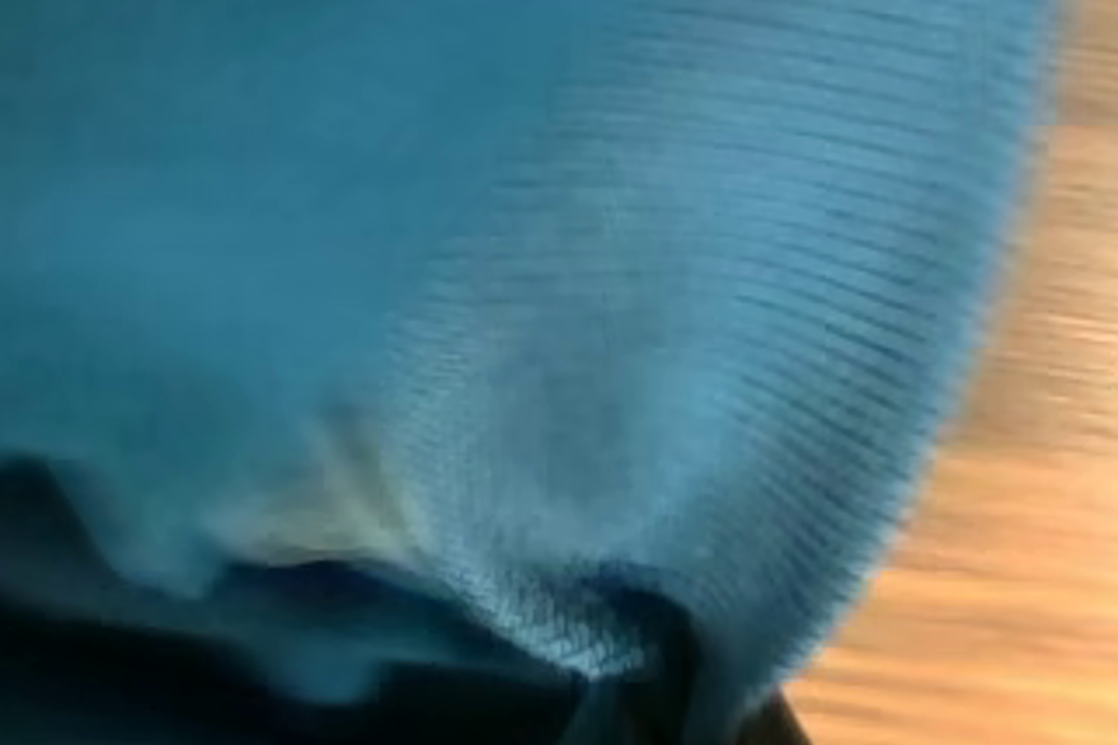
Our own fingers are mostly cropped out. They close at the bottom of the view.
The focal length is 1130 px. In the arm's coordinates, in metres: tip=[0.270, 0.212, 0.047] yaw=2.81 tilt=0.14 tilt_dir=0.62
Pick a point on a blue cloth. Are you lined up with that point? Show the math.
Blue cloth: pixel (322, 81)
Where the gripper would land: (742, 340)
Error right in the image: about -0.044 m
Error up in the image: about 0.037 m
Image right, in the arm's axes = (cos(yaw), sin(yaw)) = (cos(2.81), sin(2.81)) = (-0.946, 0.326)
Image up, in the arm's axes = (-sin(yaw), cos(yaw)) = (-0.326, -0.946)
Move = error right * image right + error up * image up = -0.044 * (-0.946, 0.326) + 0.037 * (-0.326, -0.946) = (0.030, -0.049) m
Goal = tip + move = (0.270, 0.212) + (0.030, -0.049) = (0.300, 0.163) m
Length of the move = sqrt(0.030^2 + (-0.049)^2) = 0.057 m
Lined up (within 0.02 m)? 0.057 >= 0.02, so no
